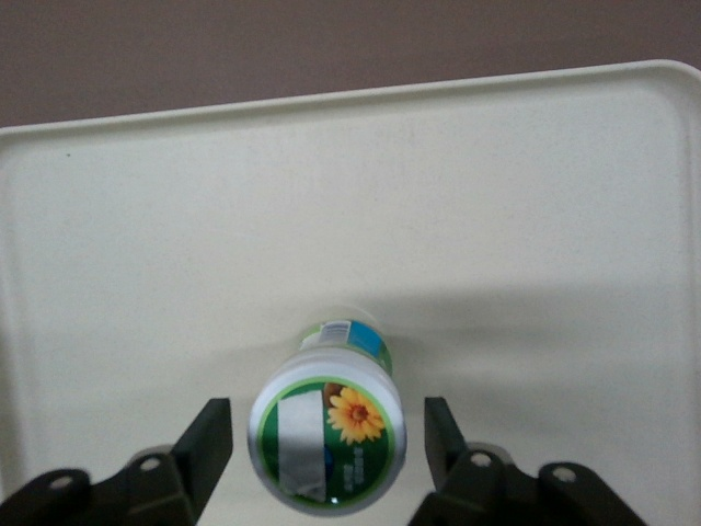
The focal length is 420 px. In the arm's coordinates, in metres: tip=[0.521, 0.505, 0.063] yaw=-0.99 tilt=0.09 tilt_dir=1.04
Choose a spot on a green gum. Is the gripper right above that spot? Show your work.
Green gum: at (328, 439)
Going straight down, the gripper lands at: (329, 408)
Offset right in the picture ≈ 0.001 m
Offset up in the picture ≈ -0.006 m
Picture right, in the arm's axes = (cos(yaw), sin(yaw)) = (cos(-0.99), sin(-0.99)) = (0.549, -0.836)
Picture up, in the arm's axes = (-sin(yaw), cos(yaw)) = (0.836, 0.549)
Move = offset right × picture right + offset up × picture up = 0.001 × (0.549, -0.836) + (-0.006) × (0.836, 0.549) = (-0.004, -0.004) m
Goal = tip + move = (0.521, 0.505) + (-0.004, -0.004) = (0.517, 0.501) m
Distance to move = √((-0.004)² + (-0.004)²) = 0.006 m
Lined up (within 0.02 m)? 0.006 < 0.02, so yes
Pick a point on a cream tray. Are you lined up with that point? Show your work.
Cream tray: at (547, 220)
Going straight down, the gripper lands at: (329, 408)
Offset right in the picture ≈ 0.106 m
Offset up in the picture ≈ 0.070 m
Picture right, in the arm's axes = (cos(yaw), sin(yaw)) = (cos(-0.99), sin(-0.99)) = (0.549, -0.836)
Picture up, in the arm's axes = (-sin(yaw), cos(yaw)) = (0.836, 0.549)
Move = offset right × picture right + offset up × picture up = 0.106 × (0.549, -0.836) + 0.070 × (0.836, 0.549) = (0.117, -0.050) m
Goal = tip + move = (0.521, 0.505) + (0.117, -0.050) = (0.638, 0.455) m
Distance to move = √(0.117² + (-0.050)²) = 0.127 m
Lined up (within 0.02 m)? 0.127 ≥ 0.02, so no
